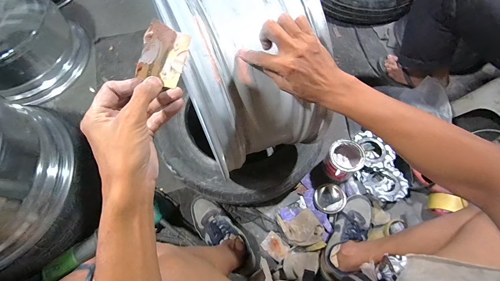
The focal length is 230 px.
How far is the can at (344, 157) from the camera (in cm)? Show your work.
Edges: (342, 139), (342, 181)
True size ~ 14.0 cm
Size in the image = 181 - 139 = 42 px
Distance = focal length * true size / size in the image = 230 * 14.0 / 42 = 76.7 cm
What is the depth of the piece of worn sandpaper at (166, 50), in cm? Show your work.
Edges: (163, 23), (141, 80)
True size ~ 7.0 cm
Size in the image = sqrt((163 - 141)**2 + (80 - 23)**2) = 61 px
Distance = focal length * true size / size in the image = 230 * 7.0 / 61 = 26.4 cm
